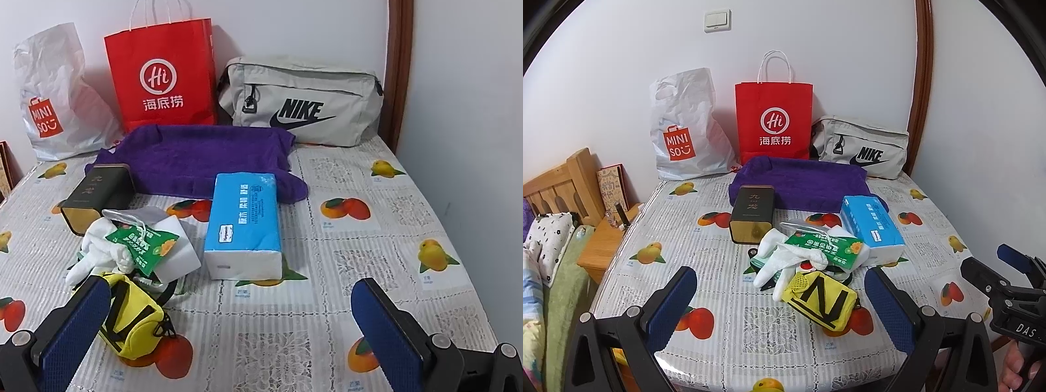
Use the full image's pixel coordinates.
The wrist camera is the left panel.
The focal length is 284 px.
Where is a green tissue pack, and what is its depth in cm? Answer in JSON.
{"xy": [143, 246], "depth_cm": 31.4}
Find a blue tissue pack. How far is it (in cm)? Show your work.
Position in the image: (244, 225)
Edge pixels: (207, 229), (279, 225)
Apparent span = sqrt((279 - 207)**2 + (229 - 225)**2) = 72 px
Physical span ~ 8.6 cm
Depth = focal length * physical span / apparent span = 284 * 8.6 / 72 = 33.9 cm
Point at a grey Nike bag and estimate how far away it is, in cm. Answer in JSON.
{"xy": [301, 103], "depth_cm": 56.0}
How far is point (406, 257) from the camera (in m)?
0.339
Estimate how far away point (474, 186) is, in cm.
41.9
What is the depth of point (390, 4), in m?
0.538
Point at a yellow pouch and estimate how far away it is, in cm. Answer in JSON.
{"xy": [131, 319], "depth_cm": 27.3}
